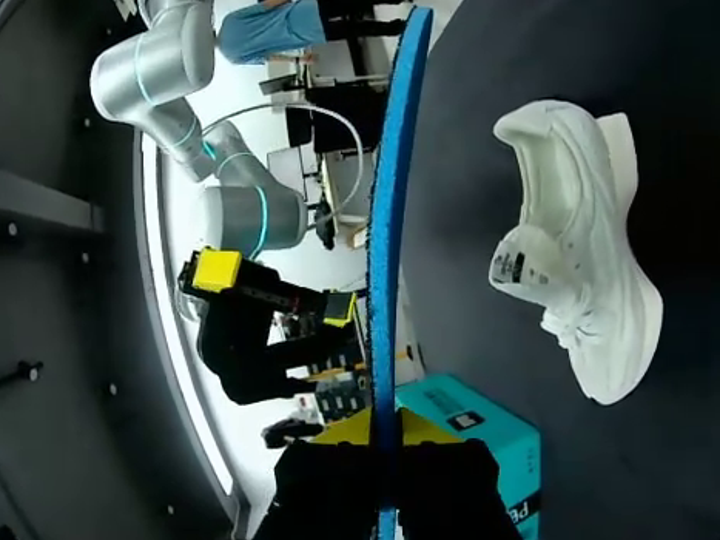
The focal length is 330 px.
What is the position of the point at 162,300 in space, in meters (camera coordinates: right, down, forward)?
(-1.845, 0.255, 2.628)

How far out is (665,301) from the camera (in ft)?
0.625

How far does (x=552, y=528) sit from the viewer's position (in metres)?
0.358

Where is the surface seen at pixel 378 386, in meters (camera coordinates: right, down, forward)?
(0.005, 0.031, 0.082)

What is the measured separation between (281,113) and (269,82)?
0.483 meters

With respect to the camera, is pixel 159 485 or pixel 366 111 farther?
pixel 159 485

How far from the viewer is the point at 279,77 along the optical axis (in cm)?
269.7

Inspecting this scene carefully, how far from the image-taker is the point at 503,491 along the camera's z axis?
0.392 metres

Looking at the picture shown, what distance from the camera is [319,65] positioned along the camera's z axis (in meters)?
3.205

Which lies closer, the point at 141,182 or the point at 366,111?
the point at 366,111

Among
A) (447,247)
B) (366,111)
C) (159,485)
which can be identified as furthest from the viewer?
(159,485)

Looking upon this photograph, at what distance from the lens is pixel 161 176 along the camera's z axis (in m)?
2.927

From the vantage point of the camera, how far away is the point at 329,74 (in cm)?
322.0

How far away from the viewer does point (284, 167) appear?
308.5 cm

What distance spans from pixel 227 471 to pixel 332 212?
2.832 meters

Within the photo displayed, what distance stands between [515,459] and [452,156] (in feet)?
1.703

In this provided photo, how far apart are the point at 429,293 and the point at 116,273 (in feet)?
10.059

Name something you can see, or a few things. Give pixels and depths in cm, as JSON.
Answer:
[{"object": "insole", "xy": [393, 185], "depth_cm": 7.6}]
